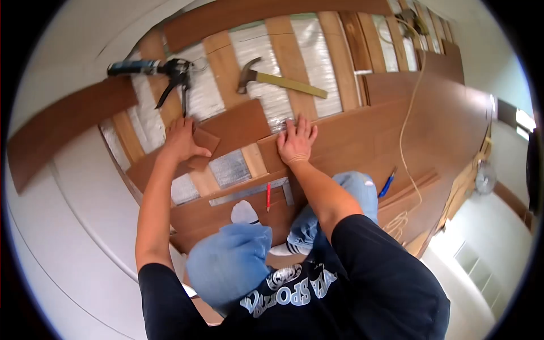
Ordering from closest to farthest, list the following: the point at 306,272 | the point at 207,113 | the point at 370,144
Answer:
the point at 306,272, the point at 207,113, the point at 370,144

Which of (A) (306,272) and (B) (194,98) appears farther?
(B) (194,98)

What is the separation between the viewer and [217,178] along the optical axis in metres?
0.606

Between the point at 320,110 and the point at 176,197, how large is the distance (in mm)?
632

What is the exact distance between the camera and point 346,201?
1.071ft

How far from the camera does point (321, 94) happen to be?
20.84 inches

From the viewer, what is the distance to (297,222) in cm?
71.1

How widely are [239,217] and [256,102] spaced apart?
0.408 meters

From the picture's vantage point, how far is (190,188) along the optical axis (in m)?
0.601

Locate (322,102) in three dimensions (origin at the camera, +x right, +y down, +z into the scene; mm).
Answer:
(170, -246, 569)

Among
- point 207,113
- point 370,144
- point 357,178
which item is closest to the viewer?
point 357,178

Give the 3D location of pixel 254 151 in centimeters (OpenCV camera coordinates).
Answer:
(-6.6, -6.7, 58.3)

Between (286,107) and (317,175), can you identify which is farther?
(286,107)

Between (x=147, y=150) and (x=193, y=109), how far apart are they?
8.97 inches

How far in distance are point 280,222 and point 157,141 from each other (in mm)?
574

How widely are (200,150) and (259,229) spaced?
1.083ft

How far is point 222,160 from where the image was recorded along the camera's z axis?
22.76 inches

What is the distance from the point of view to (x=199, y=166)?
53.3 cm

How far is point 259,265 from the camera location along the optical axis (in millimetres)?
333

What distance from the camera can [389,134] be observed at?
676 millimetres

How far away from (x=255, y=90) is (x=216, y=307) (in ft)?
1.885

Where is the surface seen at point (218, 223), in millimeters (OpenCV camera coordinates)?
(-220, 206, 656)

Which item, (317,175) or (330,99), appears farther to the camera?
(330,99)
